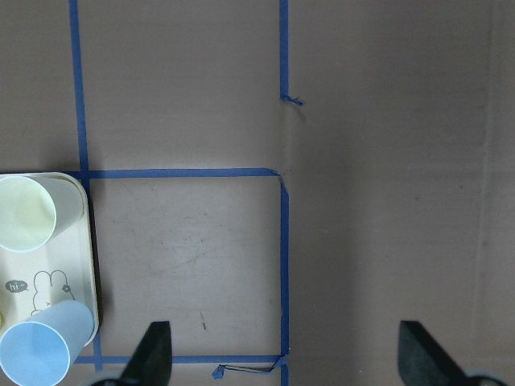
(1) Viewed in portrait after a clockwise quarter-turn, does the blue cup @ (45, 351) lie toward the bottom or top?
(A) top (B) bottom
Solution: A
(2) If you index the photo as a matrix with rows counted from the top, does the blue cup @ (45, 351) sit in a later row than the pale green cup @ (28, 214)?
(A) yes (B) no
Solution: A
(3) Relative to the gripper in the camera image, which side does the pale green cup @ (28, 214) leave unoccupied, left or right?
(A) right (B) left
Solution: A
